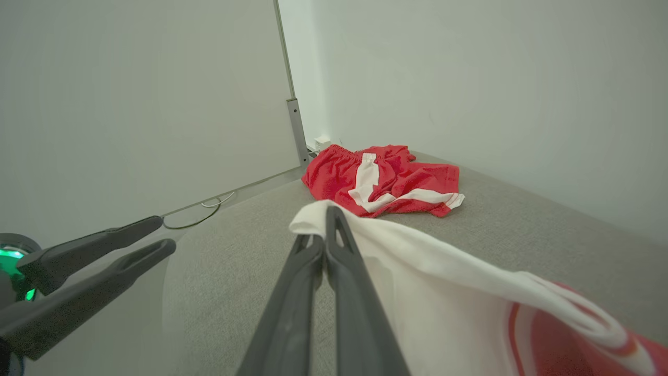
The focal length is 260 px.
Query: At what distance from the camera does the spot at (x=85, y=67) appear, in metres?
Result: 0.666 m
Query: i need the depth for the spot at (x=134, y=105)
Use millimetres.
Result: 761 mm
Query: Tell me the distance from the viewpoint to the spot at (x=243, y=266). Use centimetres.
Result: 30.3 cm
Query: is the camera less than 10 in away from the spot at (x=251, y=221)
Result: no
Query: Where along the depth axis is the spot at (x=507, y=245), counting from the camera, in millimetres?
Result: 261 mm
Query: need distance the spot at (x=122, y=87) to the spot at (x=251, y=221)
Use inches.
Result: 27.5 in
